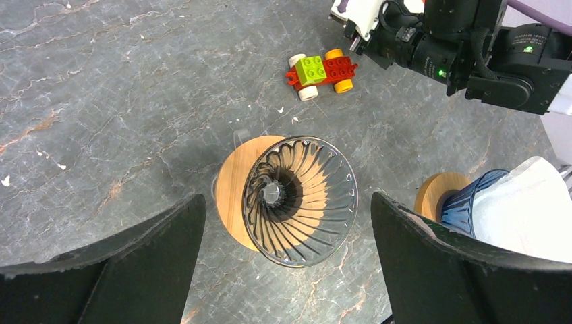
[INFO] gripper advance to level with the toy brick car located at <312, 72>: 259 mm
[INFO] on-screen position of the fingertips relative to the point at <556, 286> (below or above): above
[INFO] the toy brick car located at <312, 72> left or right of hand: right
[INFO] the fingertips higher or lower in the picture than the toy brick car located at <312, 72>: lower
